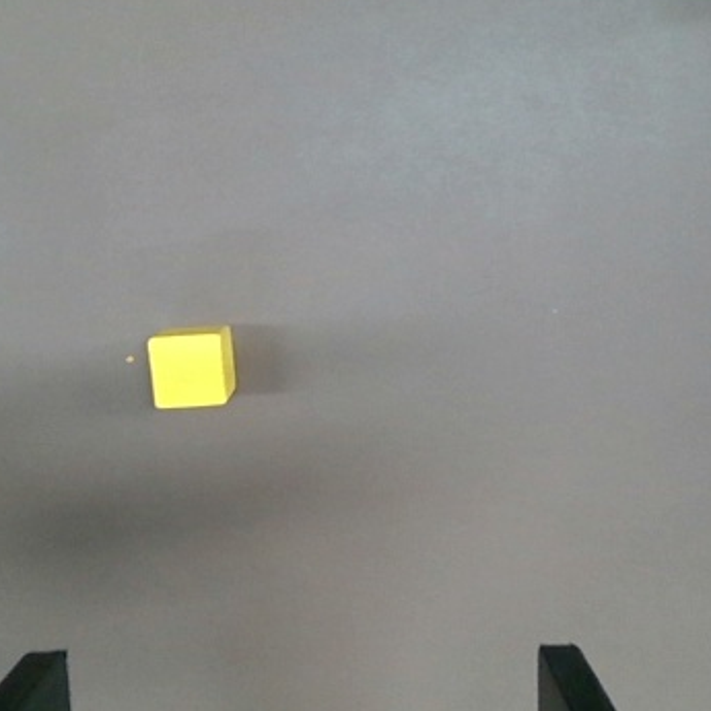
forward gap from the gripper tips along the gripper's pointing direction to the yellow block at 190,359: 37.7 centimeters
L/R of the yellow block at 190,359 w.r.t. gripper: left
